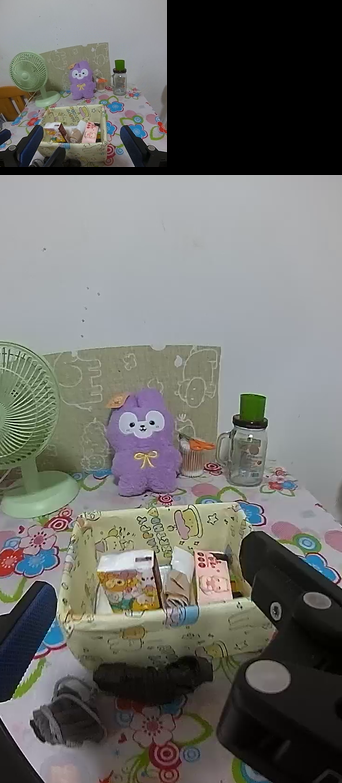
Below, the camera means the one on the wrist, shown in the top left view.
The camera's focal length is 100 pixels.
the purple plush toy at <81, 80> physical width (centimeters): 12.7
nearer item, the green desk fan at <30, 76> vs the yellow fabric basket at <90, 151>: yellow fabric basket
